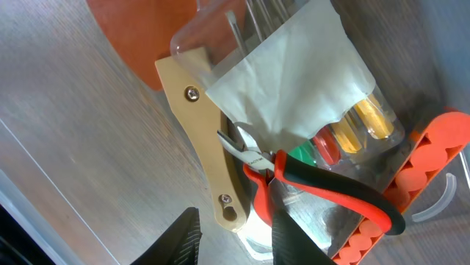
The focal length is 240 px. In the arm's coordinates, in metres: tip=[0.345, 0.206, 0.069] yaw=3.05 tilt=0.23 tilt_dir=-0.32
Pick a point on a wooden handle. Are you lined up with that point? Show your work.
Wooden handle: pixel (201, 118)
Spot straight below the gripper: (246, 176)
Offset right in the image ≈ -0.034 m
Offset up in the image ≈ 0.021 m
Image right, in the arm's axes = (cos(yaw), sin(yaw)) = (cos(3.05), sin(3.05)) = (-0.996, 0.091)
Image up, in the arm's axes = (-sin(yaw), cos(yaw)) = (-0.091, -0.996)
Move = offset right * image right + offset up * image up = -0.034 * (-0.996, 0.091) + 0.021 * (-0.091, -0.996) = (0.032, -0.024) m
Goal = tip + move = (0.345, 0.206) + (0.032, -0.024) = (0.377, 0.182) m
Distance to move = sqrt(0.032^2 + (-0.024)^2) = 0.040 m
Lined up (within 0.02 m)? 0.040 >= 0.02, so no
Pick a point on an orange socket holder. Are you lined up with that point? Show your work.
Orange socket holder: pixel (438, 140)
Spot straight below the gripper: (246, 176)
Offset right in the image ≈ 0.090 m
Offset up in the image ≈ 0.022 m
Image right, in the arm's axes = (cos(yaw), sin(yaw)) = (cos(3.05), sin(3.05)) = (-0.996, 0.091)
Image up, in the arm's axes = (-sin(yaw), cos(yaw)) = (-0.091, -0.996)
Move = offset right * image right + offset up * image up = 0.090 * (-0.996, 0.091) + 0.022 * (-0.091, -0.996) = (-0.092, -0.014) m
Goal = tip + move = (0.345, 0.206) + (-0.092, -0.014) = (0.253, 0.192) m
Distance to move = sqrt((-0.092)^2 + (-0.014)^2) = 0.093 m
Lined up (within 0.02 m)? 0.093 >= 0.02, so no
